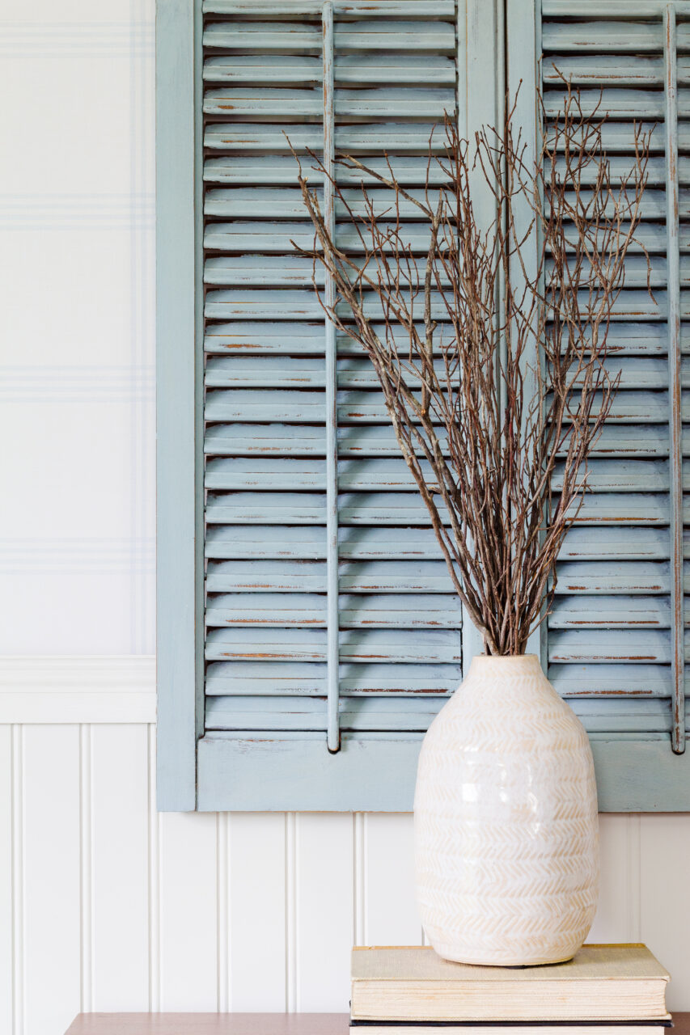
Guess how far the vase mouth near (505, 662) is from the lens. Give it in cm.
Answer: 114.0 centimetres
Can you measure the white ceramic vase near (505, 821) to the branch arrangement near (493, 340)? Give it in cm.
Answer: 40.2 centimetres
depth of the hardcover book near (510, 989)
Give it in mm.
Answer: 1093 millimetres
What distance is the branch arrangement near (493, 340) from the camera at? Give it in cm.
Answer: 119.9 centimetres
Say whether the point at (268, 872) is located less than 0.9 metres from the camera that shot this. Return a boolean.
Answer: false
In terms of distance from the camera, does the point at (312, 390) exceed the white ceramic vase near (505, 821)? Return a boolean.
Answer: true
